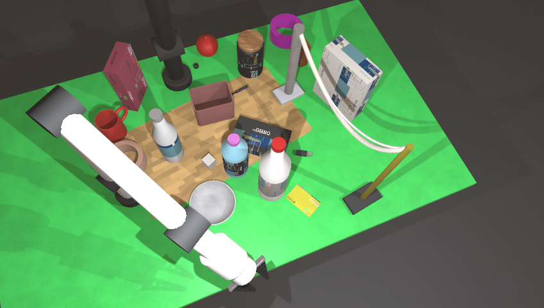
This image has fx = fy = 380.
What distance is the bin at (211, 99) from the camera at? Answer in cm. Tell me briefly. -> About 116.2 cm.
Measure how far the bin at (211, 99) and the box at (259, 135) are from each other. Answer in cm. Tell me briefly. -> About 19.8 cm, straight-line.
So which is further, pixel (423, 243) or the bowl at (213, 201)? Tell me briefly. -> Pixel (423, 243), by depth.
